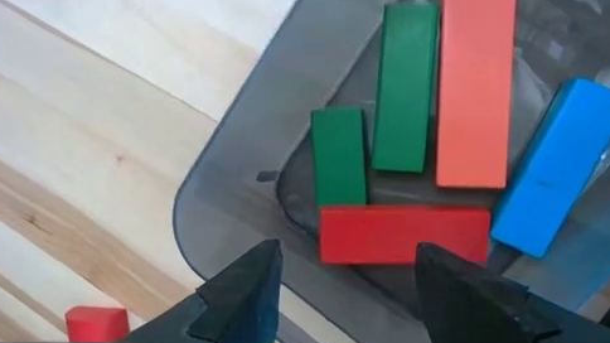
Which of the red bar at (x=371, y=235) and the green bar at (x=407, y=66) is the closer one to the gripper's fingertips?
The red bar.
The green bar at (x=407, y=66) is the destination. Which way should the blue block at (x=589, y=109) be pushed: left or right?
Left.
To put the red bar at (x=371, y=235) at the blue block at (x=589, y=109), which way in the frame must it move? Answer with up or down.
Up.
